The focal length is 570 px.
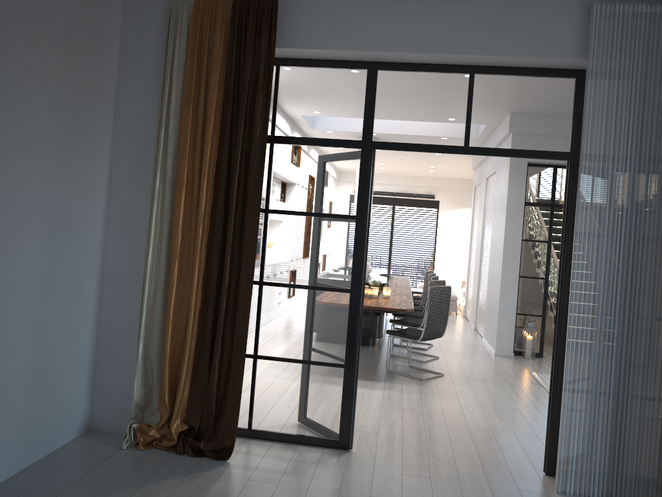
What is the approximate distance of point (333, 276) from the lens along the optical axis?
4.01 meters

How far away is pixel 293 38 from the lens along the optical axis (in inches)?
151

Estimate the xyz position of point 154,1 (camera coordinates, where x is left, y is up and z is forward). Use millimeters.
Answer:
(1225, 1604, 3969)

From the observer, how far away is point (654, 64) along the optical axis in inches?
138

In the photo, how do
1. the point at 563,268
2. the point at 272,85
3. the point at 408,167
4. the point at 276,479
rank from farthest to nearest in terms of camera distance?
the point at 408,167, the point at 272,85, the point at 563,268, the point at 276,479

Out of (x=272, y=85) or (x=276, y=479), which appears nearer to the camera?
(x=276, y=479)

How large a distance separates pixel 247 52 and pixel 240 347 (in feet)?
6.26

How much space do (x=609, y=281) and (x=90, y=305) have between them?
3.37 meters

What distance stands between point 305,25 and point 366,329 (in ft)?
15.7

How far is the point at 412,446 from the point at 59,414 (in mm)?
2389

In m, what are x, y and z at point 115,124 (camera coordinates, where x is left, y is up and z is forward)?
(1.50, 0.76, 3.99)

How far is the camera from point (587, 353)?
3529mm

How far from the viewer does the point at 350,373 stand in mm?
3975

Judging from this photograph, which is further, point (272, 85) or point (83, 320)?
point (272, 85)

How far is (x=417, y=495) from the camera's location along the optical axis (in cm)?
335

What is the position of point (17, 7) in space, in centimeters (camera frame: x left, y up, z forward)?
(162, 117, 296)

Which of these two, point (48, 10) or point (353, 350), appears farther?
point (353, 350)

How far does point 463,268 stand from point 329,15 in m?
13.1

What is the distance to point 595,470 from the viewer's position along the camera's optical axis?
11.5ft

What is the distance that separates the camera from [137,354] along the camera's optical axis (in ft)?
12.5

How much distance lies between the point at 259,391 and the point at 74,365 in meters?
1.24

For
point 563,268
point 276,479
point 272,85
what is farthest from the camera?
point 272,85

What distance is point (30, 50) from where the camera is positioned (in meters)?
3.08
